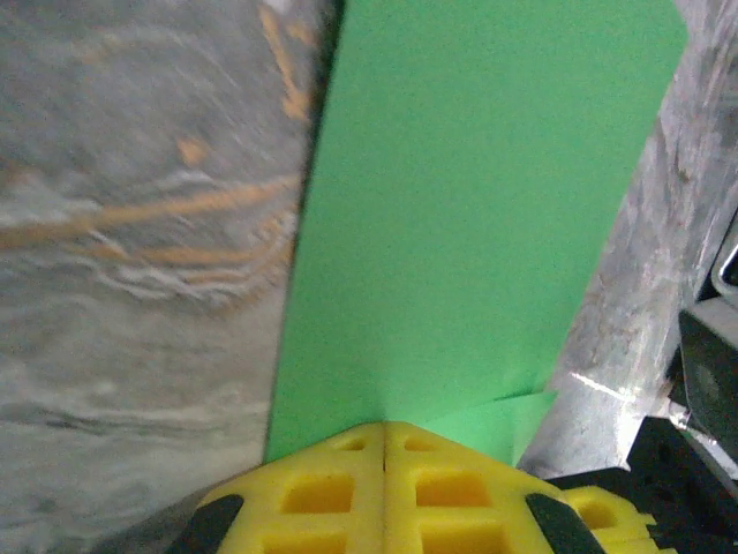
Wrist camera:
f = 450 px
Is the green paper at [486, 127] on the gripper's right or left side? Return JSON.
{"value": "right"}
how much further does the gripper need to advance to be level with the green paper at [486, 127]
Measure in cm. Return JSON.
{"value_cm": 1.9}
